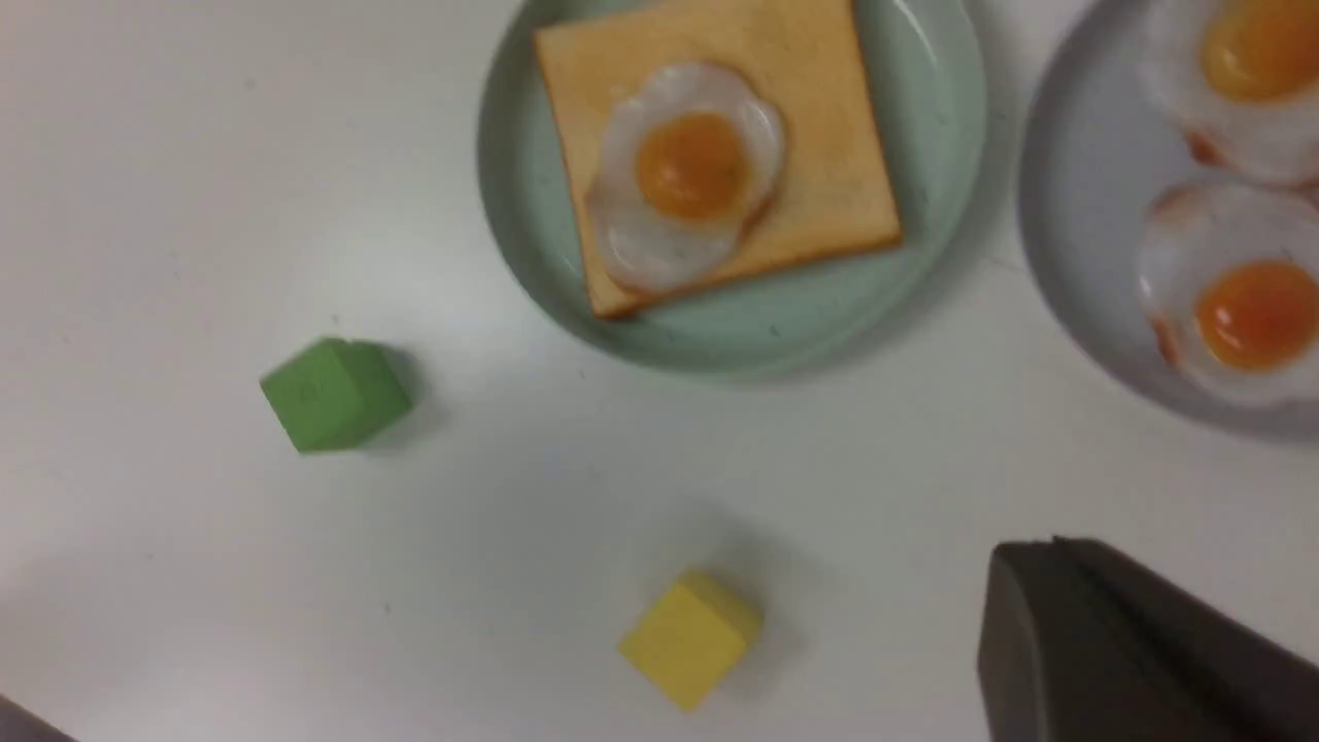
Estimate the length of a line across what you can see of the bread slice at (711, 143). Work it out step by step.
Real span ≈ 11.3 cm
Endpoints: (568, 174), (872, 109)
Span in pixels = √((872 − 568)² + (174 − 109)²) = 311 px
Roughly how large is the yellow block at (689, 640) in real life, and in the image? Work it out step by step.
Real span ≈ 4.3 cm
Endpoints: (651, 680), (733, 594)
Span in pixels = √((733 − 651)² + (680 − 594)²) = 119 px
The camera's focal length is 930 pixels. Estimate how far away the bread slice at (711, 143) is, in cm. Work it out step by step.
Distance from the camera = focal length × real span ÷ span in pixels = 930 × 11.3 ÷ 311 = 33.8 cm
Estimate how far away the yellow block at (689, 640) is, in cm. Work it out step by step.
Distance from the camera = focal length × real span ÷ span in pixels = 930 × 4.3 ÷ 119 = 33.6 cm
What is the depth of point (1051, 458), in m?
0.337
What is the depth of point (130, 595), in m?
0.417
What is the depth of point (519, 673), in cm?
37.9
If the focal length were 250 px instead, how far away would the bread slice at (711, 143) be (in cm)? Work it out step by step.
Distance from the camera = focal length × real span ÷ span in pixels = 250 × 11.3 ÷ 311 = 9.1 cm
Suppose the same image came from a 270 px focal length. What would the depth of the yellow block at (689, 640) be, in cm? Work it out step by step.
Distance from the camera = focal length × real span ÷ span in pixels = 270 × 4.3 ÷ 119 = 9.8 cm
